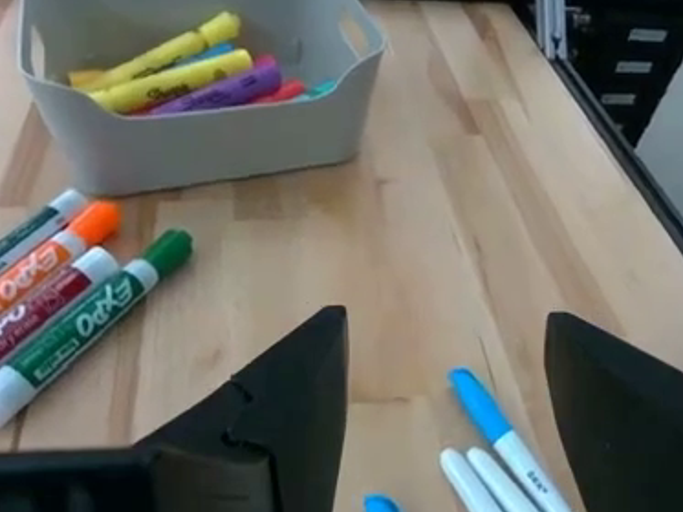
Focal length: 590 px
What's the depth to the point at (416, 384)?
28.6 cm

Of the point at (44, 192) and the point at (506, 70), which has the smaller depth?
the point at (44, 192)

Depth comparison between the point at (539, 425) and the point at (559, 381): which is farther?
the point at (539, 425)

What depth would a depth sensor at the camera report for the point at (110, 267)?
30.7 cm

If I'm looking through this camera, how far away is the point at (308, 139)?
36.2 cm

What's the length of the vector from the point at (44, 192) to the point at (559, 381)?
33.7 cm

